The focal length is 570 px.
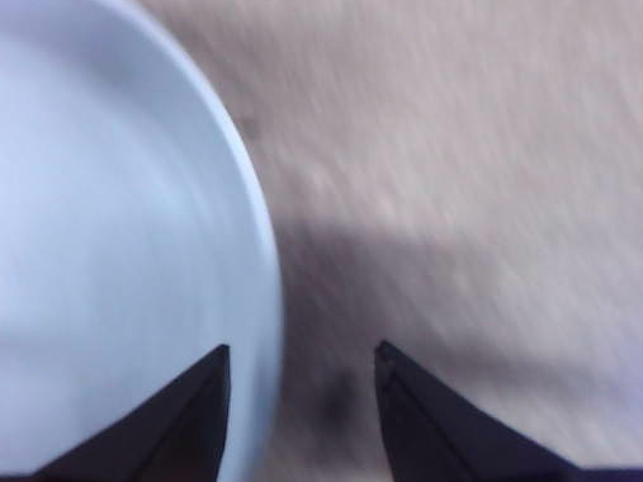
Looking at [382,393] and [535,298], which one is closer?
[382,393]

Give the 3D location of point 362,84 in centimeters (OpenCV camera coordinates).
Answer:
(1.1, -4.1, 15.3)

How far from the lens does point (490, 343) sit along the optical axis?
14.5 centimetres

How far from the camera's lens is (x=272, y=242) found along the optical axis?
138 mm

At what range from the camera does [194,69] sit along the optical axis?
140mm

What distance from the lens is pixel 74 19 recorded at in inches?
5.75

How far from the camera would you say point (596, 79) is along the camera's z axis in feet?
0.47

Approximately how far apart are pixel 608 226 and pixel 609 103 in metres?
0.03

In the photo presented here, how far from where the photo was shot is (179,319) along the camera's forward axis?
0.15 metres

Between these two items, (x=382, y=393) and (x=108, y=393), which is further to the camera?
(x=108, y=393)

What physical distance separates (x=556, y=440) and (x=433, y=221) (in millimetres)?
61

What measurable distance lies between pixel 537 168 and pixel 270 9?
0.270 feet

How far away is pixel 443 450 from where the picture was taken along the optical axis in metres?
0.09

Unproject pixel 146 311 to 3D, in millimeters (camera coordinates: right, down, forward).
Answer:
(-47, 19, 154)

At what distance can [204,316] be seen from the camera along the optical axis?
0.15m

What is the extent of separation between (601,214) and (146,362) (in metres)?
0.12

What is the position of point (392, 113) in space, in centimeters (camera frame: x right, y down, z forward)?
(1.8, -3.3, 15.1)

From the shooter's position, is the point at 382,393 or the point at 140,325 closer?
the point at 382,393

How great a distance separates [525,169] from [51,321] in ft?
0.43

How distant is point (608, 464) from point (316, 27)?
5.19 inches

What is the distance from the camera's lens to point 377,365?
0.432ft
